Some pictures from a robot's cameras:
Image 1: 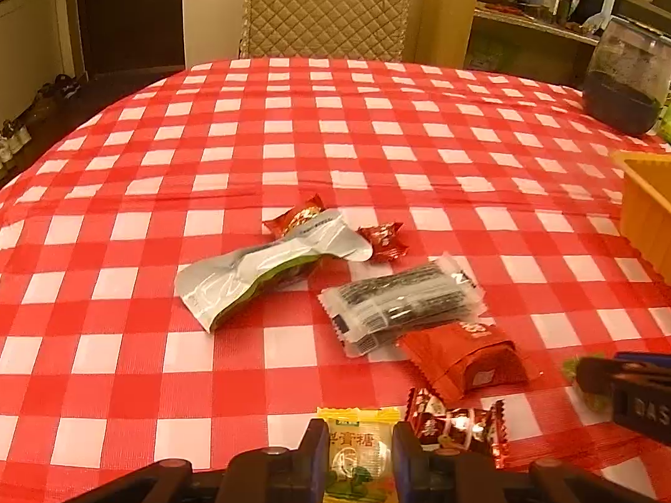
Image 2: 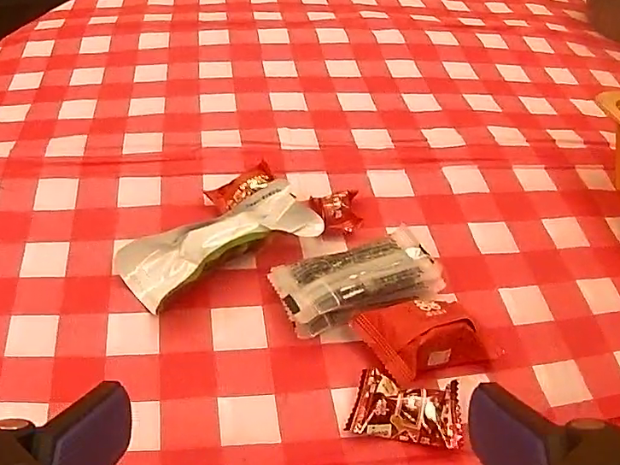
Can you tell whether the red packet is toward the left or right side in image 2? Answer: right
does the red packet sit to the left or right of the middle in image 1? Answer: right
